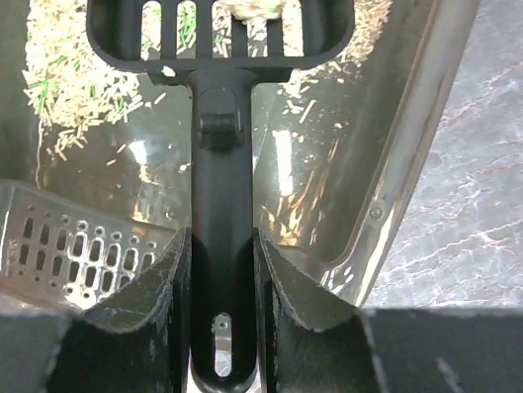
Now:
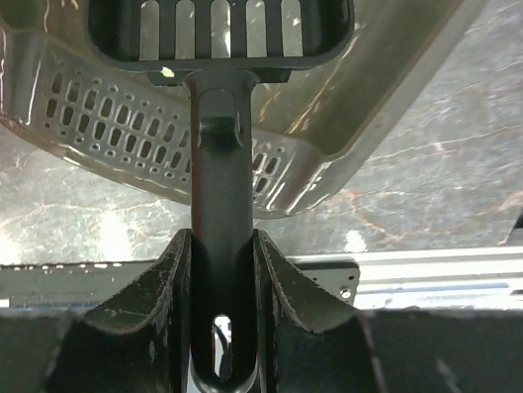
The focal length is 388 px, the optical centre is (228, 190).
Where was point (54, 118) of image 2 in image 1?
[28, 264]
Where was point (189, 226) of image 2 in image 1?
hidden
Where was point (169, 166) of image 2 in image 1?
hidden
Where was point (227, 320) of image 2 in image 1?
moved
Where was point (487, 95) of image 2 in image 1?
[520, 168]
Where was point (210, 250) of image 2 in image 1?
moved
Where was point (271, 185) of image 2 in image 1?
hidden
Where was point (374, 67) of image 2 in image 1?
[366, 160]
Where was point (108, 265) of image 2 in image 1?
out of view
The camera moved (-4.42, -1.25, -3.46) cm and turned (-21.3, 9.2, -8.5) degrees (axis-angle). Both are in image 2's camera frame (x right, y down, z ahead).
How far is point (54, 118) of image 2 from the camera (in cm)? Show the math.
Match in image 1: (28, 264)
Lens distortion: small
Without the rotation = (28, 264) rotated by (21.3, -9.2, 8.5) degrees = (-61, 79)
Shift in x = -61 - 54 = -115 px
Pixels from centre = -61 - 228 = -289 px
Depth = (focal length · move right - pixels from centre · move ahead) / shift = (388 · (-4.42) - (-289) · (-3.46)) / (-115) = (-1714.96 - 999.94) / (-115) = -2714.9 / (-115) = 23.6 cm
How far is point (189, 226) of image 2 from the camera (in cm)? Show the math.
Match in image 1: hidden, so can't triangulate
Depth by eye ≈ 37.8 cm
